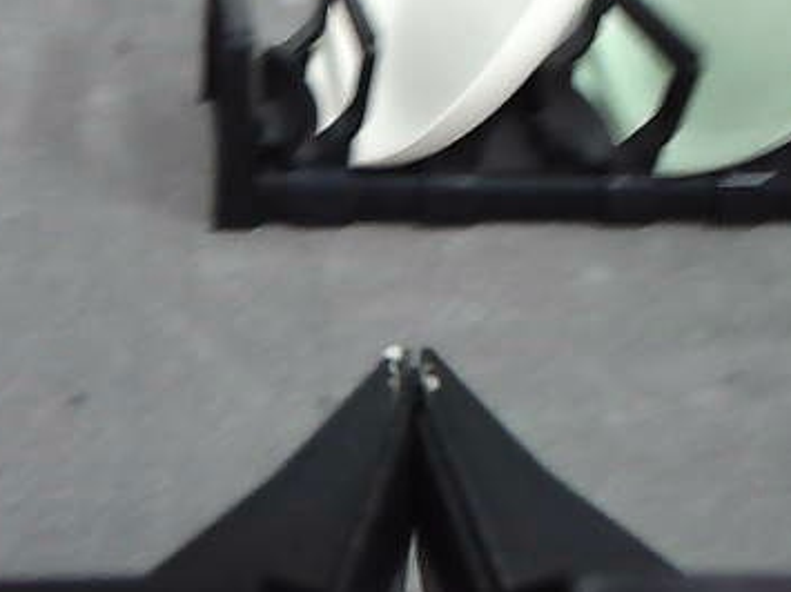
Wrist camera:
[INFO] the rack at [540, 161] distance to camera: 457 mm
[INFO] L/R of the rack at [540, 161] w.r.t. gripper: right
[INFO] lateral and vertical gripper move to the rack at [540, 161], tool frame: right 59 mm and down 80 mm
